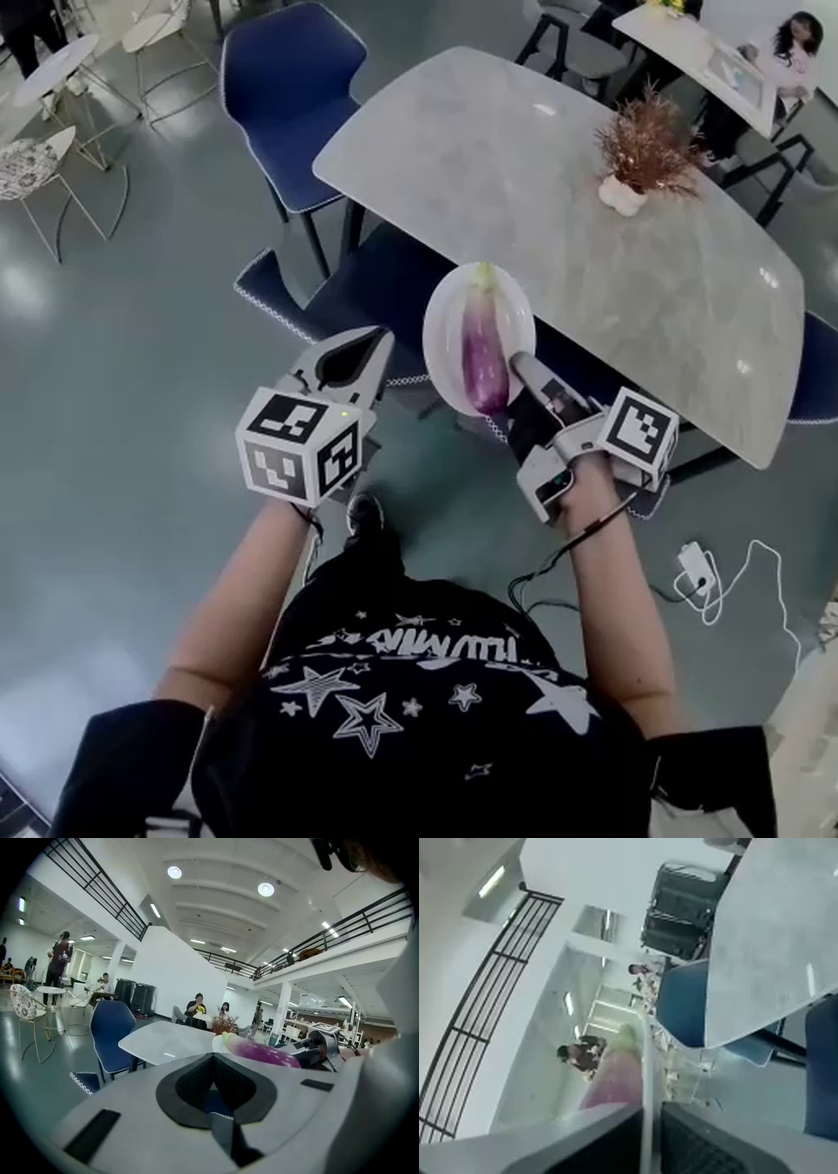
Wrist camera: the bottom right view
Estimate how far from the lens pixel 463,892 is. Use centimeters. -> Around 470.0 centimeters.
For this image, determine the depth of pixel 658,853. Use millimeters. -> Close to 3294 millimeters.
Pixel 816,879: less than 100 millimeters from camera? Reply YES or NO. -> NO
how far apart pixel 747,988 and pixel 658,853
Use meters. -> About 3.600 meters.
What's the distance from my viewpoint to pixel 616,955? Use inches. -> 177.8 inches from the camera.
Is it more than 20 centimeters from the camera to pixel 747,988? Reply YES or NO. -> YES
